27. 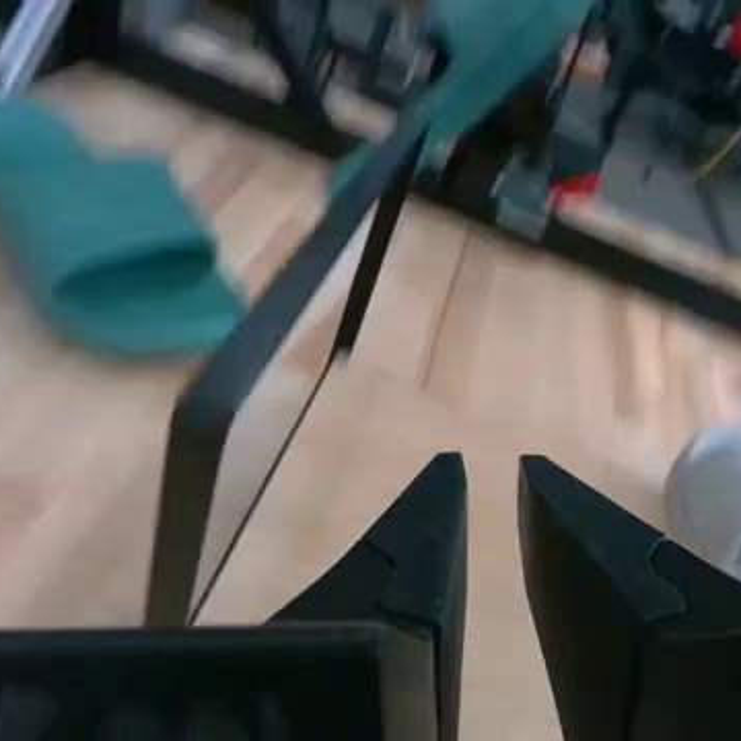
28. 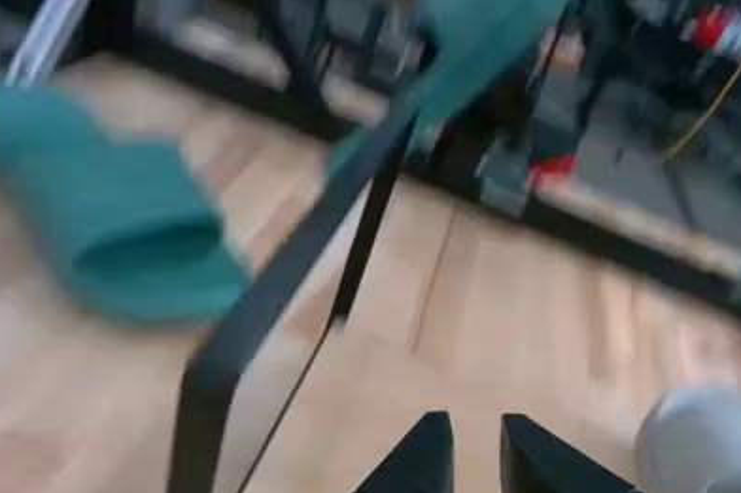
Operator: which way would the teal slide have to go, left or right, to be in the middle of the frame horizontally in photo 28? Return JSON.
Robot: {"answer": "right"}
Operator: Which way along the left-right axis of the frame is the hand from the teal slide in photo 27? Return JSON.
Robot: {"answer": "right"}
